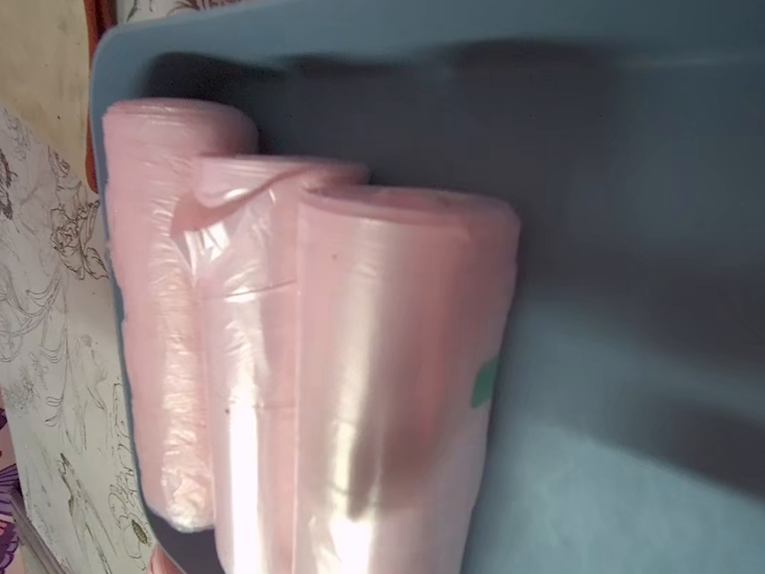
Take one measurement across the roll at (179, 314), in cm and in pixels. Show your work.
Real span ≈ 13.8 cm
Endpoints: (179, 99), (179, 529)
Apparent span = 529 - 99 = 430 px
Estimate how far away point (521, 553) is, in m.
0.136
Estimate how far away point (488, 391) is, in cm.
12.0
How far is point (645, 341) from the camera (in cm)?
10.3
